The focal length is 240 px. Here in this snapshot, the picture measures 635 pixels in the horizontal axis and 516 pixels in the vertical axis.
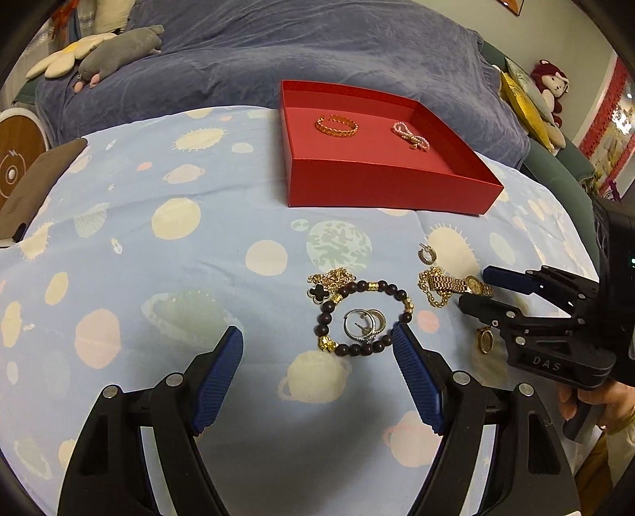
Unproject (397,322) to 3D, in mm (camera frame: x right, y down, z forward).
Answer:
(55, 39, 163)

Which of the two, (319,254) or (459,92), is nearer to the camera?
(319,254)

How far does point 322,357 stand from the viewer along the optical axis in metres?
0.142

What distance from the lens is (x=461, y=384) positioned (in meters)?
0.067

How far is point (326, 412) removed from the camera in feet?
0.406

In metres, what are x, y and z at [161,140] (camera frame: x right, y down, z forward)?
(-0.201, -0.162, 0.237)

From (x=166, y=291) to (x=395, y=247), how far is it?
0.594 ft

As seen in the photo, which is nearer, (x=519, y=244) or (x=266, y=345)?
(x=266, y=345)

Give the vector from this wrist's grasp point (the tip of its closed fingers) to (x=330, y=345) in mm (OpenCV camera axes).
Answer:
(7, 13, 14)

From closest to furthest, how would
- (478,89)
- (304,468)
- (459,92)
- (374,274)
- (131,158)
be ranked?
(304,468) → (374,274) → (131,158) → (459,92) → (478,89)

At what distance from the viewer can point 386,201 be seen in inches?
8.47

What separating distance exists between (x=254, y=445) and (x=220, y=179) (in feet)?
0.712

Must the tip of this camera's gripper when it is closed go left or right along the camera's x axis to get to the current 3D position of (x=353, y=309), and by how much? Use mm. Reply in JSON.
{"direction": "right", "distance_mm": 23}

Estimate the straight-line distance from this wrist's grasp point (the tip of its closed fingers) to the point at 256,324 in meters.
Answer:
0.041

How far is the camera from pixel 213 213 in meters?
0.186

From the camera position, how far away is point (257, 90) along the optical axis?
0.589 metres

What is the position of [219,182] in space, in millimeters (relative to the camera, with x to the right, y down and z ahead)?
(-93, -79, 207)

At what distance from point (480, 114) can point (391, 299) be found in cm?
104.8

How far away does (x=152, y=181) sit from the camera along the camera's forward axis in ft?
0.640

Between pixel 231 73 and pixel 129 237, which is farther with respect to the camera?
pixel 231 73

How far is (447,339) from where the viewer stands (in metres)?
0.162

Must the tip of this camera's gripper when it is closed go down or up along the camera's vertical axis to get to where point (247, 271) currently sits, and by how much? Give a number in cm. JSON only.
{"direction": "up", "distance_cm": 3.2}

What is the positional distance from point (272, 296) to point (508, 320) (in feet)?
0.536

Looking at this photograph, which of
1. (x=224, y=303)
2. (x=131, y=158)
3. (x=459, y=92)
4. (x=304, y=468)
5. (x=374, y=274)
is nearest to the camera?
(x=304, y=468)

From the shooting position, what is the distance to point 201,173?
21.0 centimetres

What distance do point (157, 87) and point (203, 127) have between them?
0.572 meters

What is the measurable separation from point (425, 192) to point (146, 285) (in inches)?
9.76
